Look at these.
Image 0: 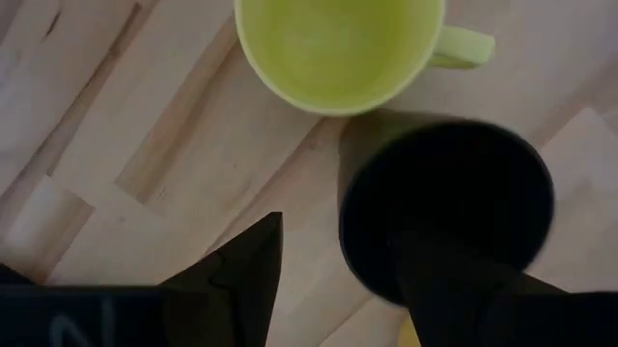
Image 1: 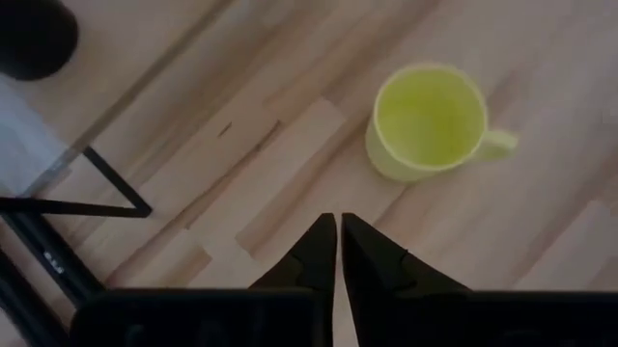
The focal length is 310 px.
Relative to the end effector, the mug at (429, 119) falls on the right.
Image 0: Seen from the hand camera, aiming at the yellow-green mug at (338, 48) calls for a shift up.
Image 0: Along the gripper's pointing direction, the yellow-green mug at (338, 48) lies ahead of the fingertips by 129 mm.
